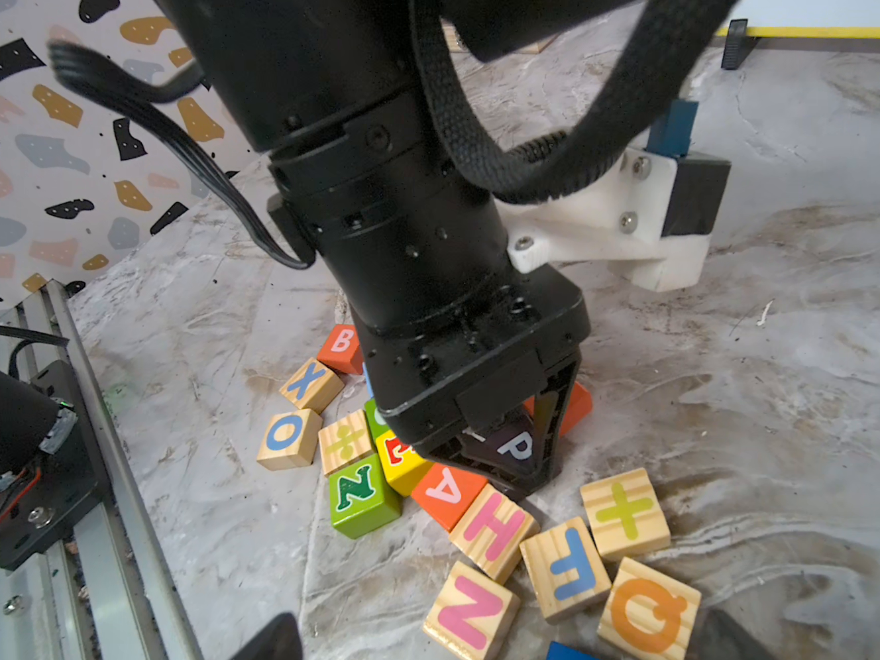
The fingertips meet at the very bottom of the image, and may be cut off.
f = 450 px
<question>How far do I need to slide sideways to line up with the glared wood block at <623, 506> in cm? Digits only. Positive means right.</question>
<answer>+5.1</answer>
<question>how far till the fingertips are even with the glared wood block at <623, 506>
In cm, please. Digits only.</question>
<answer>8.4</answer>
